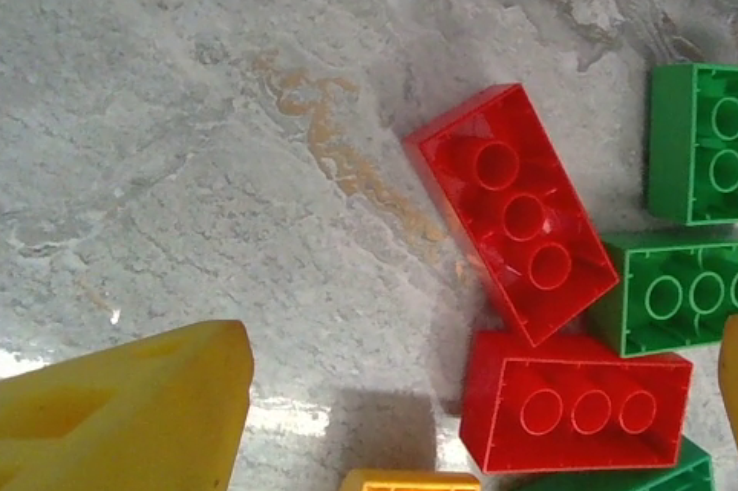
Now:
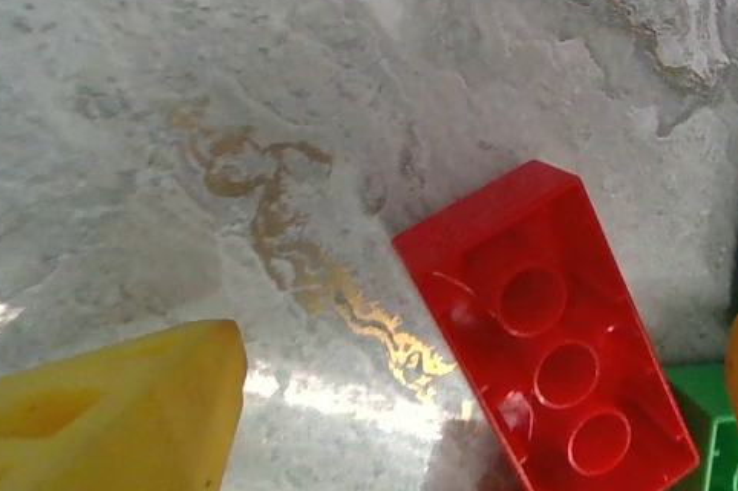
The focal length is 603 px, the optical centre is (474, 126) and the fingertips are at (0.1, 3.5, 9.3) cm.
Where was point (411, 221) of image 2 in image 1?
[412, 130]
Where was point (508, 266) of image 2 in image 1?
[479, 143]
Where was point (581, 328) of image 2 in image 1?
[531, 190]
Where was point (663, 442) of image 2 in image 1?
[593, 268]
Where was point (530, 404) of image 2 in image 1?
[501, 240]
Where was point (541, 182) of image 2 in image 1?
[497, 91]
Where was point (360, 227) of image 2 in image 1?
[379, 135]
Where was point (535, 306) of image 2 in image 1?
[498, 170]
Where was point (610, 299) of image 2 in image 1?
[548, 166]
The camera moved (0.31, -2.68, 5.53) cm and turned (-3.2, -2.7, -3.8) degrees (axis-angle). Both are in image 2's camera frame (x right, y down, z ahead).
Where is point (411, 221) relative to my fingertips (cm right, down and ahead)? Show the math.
Same point in image 1: (412, 130)
Lens distortion: small
Without the rotation = (412, 130) rotated by (3.2, 2.7, 3.8) degrees = (442, 93)
Disparity in y = 93 - 221 = -128 px
Pixels from centre = 93 - 126 = -33 px
Depth = (focal length × move down - pixels from centre × move ahead) / disparity = (603 × (-2.68) - (-33) × 5.53) / (-128) = (-1616.04 - (-182.49)) / (-128) = -1433.55 / (-128) = 11.2 cm
Right of the camera = (x - centre x) × depth / focal length = (411 - 474) × 11.2 / 603 = -1.2 cm
Down from the camera = (y - centre y) × depth / focal length = (221 - 126) × 11.2 / 603 = 1.8 cm
From the fingertips = (right, down, depth) - fingertips = (-1.2, 1.8, 11.2) - (0.1, 3.5, 9.3) = (-1.3, -1.7, 1.9) cm
If I closed now, would that point be between the fingertips? no
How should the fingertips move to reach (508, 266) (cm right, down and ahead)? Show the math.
Same point in image 1: (479, 143)
Lens distortion: small
Without the rotation = (479, 143) rotated by (3.2, 2.7, 3.8) degrees = (507, 111)
Disparity in y = 111 - 266 = -155 px
Pixels from centre = 111 - 126 = -15 px
Depth = (focal length × move down - pixels from centre × move ahead) / disparity = (603 × (-2.68) - (-15) × 5.53) / (-155) = (-1616.04 - (-82.95)) / (-155) = -1533.09 / (-155) = 9.9 cm
Right of the camera = (x - centre x) × depth / focal length = (508 - 474) × 9.9 / 603 = 0.6 cm
Down from the camera = (y - centre y) × depth / focal length = (266 - 126) × 9.9 / 603 = 2.3 cm
From the fingertips = (right, down, depth) - fingertips = (0.6, 2.3, 9.9) - (0.1, 3.5, 9.3) = (0.5, -1.2, 0.6) cm
If I closed now, would that point be between the fingertips? maybe
